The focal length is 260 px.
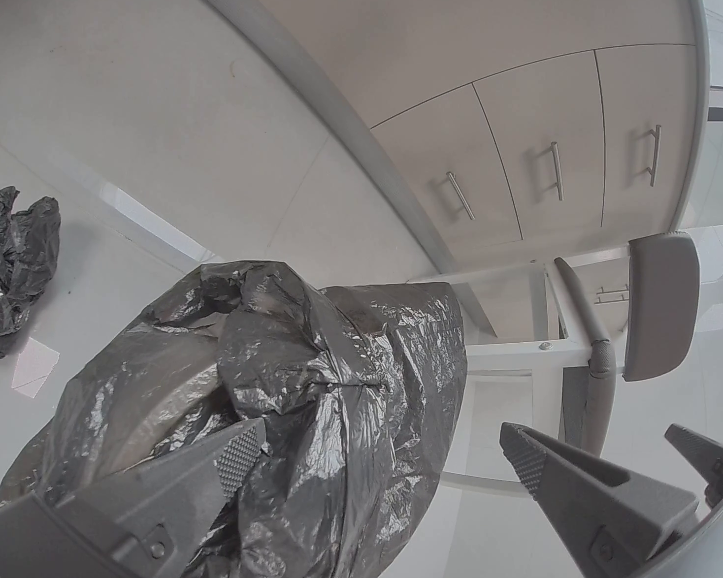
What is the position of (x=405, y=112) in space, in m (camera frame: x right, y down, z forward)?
(0.080, -0.344, 0.436)

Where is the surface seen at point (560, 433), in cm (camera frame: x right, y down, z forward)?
(28.2, 20.3, 26.6)

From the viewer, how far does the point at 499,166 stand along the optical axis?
475 millimetres

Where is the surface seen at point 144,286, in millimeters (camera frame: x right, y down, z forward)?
(-265, -6, 257)

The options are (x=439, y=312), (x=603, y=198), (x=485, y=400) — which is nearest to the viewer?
(x=439, y=312)

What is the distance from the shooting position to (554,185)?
18.08 inches

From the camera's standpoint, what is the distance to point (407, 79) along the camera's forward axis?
376 mm

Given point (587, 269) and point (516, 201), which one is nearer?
point (516, 201)

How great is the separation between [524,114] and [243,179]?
20.03 inches

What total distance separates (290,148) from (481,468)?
4.839 feet

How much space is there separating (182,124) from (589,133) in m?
0.698

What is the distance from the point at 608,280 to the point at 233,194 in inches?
42.88

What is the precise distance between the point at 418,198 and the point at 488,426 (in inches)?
45.43

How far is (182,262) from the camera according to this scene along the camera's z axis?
29.9 centimetres

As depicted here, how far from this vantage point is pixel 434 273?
3.070 ft

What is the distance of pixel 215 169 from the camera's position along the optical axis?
342 millimetres

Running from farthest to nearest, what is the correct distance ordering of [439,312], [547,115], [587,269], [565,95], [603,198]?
[587,269] > [603,198] > [547,115] > [565,95] > [439,312]

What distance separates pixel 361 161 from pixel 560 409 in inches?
26.38

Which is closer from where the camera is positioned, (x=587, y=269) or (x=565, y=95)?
(x=565, y=95)

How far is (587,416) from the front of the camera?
0.217m

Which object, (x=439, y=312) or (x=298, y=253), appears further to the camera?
(x=298, y=253)

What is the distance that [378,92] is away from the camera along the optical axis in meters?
0.410

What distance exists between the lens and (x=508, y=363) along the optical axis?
27.8 centimetres
